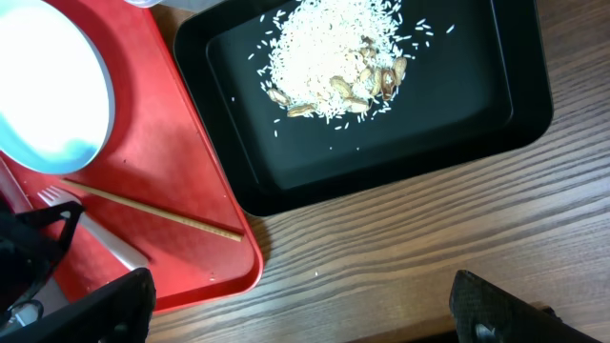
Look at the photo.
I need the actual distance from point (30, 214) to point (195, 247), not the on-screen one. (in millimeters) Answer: 168 millimeters
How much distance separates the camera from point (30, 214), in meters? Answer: Its depth is about 0.314 meters.
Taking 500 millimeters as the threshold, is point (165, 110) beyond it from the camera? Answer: Nope.
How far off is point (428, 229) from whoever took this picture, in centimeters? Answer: About 31.2 centimeters.
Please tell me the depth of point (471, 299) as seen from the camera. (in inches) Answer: 3.3 inches, roughly.
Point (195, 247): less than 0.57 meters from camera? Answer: Yep.
